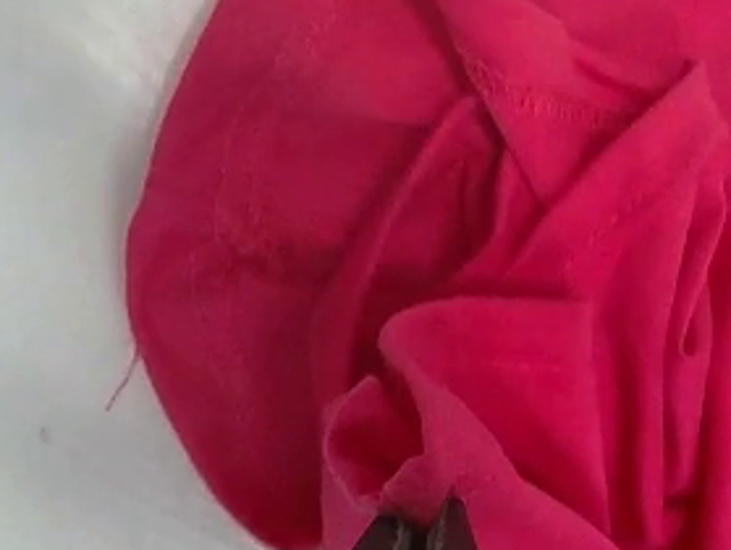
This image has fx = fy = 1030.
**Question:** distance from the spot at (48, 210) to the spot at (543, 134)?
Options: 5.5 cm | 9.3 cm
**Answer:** 9.3 cm

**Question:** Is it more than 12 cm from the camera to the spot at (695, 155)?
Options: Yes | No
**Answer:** Yes

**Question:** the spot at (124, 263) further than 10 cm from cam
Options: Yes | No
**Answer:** Yes

